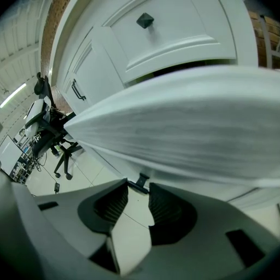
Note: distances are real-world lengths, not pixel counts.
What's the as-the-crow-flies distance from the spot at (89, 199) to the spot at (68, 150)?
about 43.0 in
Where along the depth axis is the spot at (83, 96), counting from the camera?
about 13.7 in
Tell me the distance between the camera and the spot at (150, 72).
about 6.4 in
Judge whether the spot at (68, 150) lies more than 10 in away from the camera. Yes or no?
yes
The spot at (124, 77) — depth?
about 7.9 in
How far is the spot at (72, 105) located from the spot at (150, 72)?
about 24.7 in
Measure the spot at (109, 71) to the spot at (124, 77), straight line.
about 2.5 in
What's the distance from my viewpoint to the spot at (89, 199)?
about 1.9 in
